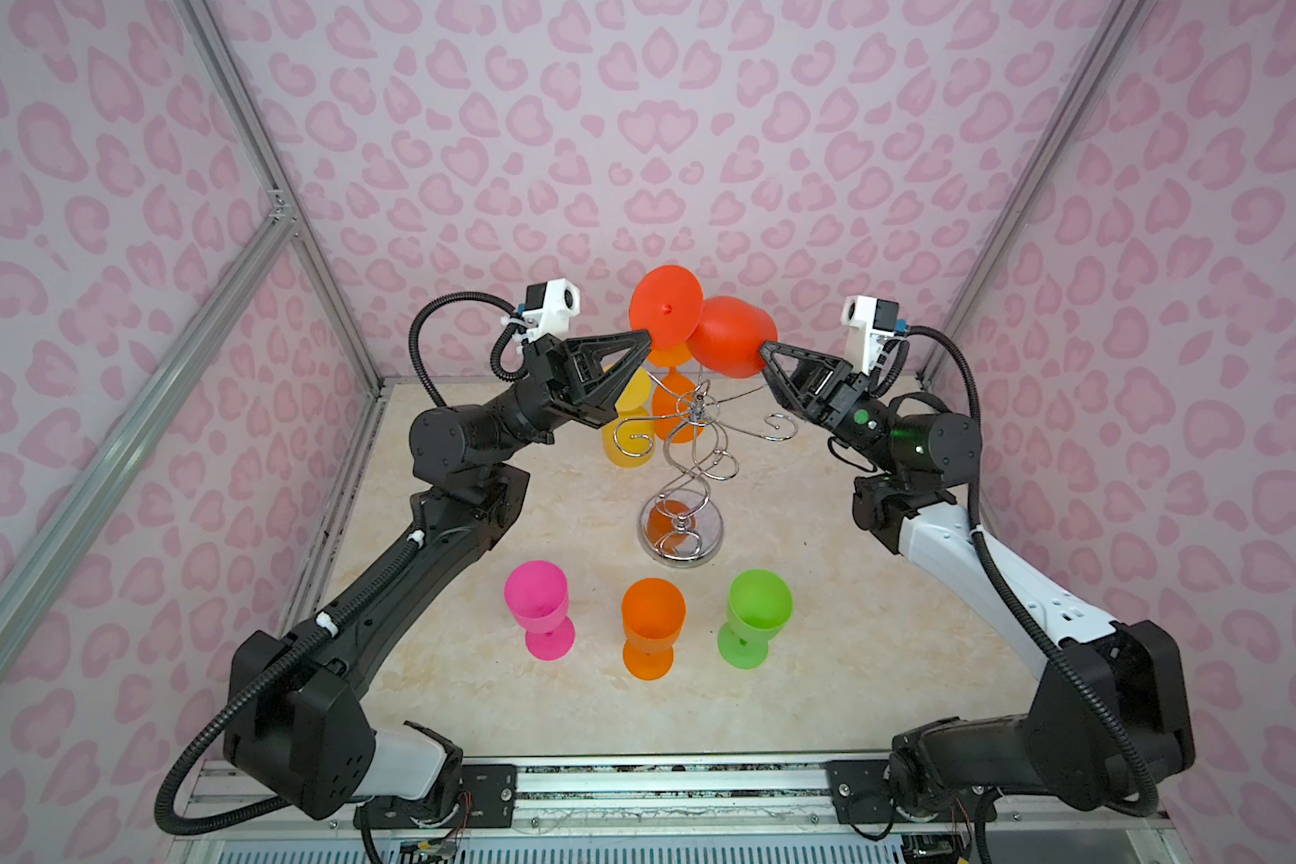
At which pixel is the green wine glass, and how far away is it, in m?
(761, 606), 0.807 m
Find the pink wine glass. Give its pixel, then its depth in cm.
(536, 592), 79.2 cm
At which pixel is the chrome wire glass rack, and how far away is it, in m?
(681, 526), 0.984 m
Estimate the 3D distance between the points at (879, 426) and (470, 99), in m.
0.731
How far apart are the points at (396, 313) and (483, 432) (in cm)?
74.0
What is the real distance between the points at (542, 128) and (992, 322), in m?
0.863
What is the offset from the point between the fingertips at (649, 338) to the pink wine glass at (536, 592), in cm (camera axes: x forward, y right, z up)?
27.2, -14.0, -30.5
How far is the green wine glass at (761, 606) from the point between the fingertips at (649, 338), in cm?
46.7
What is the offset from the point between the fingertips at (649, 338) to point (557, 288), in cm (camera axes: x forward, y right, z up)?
4.1, -8.7, 5.5
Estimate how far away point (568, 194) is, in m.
0.966
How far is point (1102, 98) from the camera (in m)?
0.811
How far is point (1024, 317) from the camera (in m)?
0.988
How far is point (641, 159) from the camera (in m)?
0.924
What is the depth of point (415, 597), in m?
0.575
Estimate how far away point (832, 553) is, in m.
0.973
